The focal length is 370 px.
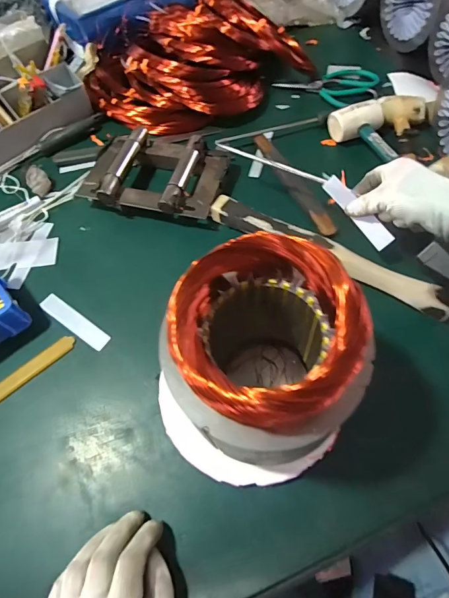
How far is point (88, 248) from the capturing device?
0.537 meters

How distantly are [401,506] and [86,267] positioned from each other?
46.3cm

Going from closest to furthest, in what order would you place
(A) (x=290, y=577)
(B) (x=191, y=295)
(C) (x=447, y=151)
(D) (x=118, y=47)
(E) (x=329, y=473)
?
(B) (x=191, y=295)
(A) (x=290, y=577)
(E) (x=329, y=473)
(C) (x=447, y=151)
(D) (x=118, y=47)

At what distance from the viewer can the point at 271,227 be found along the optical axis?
1.596 feet

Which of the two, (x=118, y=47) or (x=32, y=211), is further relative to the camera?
(x=118, y=47)

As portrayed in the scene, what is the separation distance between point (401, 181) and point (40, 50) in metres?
0.636

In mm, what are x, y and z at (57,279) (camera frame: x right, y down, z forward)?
(-224, -28, 519)

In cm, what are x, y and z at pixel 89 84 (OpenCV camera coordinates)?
(-24.4, -39.3, 67.2)

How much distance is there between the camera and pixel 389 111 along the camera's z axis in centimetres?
57.7

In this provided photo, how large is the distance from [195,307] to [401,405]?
0.892 feet

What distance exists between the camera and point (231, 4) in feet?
2.105

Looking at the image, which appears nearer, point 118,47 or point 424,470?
point 424,470

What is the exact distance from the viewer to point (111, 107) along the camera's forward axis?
0.641 meters

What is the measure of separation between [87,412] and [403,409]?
1.137 feet

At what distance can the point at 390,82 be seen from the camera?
2.042ft

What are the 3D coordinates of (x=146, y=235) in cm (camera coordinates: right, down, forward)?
(-11.1, -9.5, 54.6)

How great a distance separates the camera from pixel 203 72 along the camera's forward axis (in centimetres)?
61.9

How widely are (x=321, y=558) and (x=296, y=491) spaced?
5.6 centimetres

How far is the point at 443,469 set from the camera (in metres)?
0.366

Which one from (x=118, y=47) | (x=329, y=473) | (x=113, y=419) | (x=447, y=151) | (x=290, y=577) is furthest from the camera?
(x=118, y=47)

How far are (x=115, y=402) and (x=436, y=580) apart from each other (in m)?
0.453

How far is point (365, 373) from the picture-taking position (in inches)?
10.33

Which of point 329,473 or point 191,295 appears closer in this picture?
point 191,295
